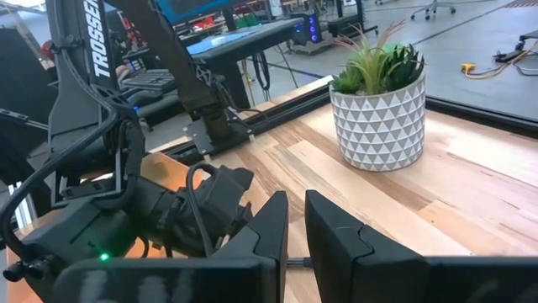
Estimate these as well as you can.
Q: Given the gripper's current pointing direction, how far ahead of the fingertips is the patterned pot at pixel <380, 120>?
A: Roughly 0.263 m ahead of the tips.
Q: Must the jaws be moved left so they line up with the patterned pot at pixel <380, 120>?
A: no
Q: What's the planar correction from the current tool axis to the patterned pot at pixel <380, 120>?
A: The gripper should go 0.138 m to the right and 0.033 m down.
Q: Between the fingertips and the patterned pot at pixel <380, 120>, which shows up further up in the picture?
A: In the picture, the patterned pot at pixel <380, 120> appears further up.
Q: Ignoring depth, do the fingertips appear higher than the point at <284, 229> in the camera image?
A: Yes.
